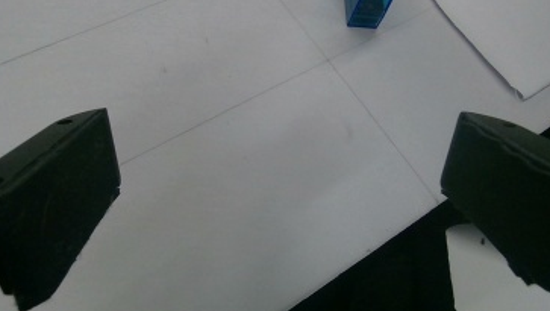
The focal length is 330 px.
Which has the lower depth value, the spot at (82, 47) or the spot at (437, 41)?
The spot at (82, 47), by the look of it.

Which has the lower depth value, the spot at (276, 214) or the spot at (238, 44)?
The spot at (276, 214), by the look of it.

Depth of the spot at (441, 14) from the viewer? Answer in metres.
0.235 m, roughly.

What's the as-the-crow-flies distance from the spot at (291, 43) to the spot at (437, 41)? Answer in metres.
Around 0.100 m.

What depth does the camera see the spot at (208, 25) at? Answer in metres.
Looks like 0.209 m.

